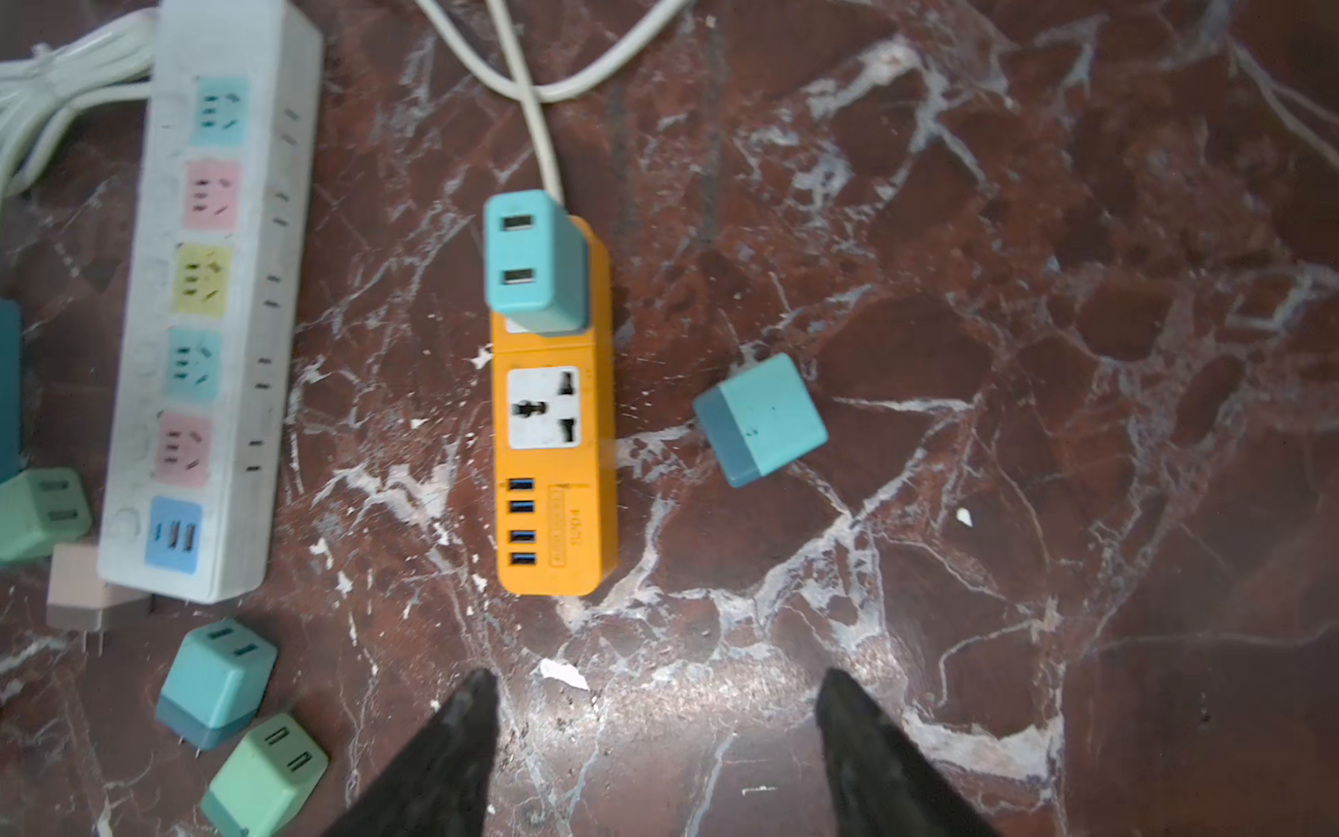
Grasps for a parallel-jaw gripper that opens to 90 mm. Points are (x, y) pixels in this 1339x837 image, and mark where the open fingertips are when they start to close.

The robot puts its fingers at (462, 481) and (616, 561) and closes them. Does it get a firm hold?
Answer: No

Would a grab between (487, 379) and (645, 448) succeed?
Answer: Yes

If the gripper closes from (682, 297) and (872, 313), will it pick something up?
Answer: No

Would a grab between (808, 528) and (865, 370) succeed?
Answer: No

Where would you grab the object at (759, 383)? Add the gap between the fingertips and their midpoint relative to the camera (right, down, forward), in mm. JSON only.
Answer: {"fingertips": [[693, 455], [825, 386]], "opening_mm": 68, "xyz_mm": [49, 0, 220]}

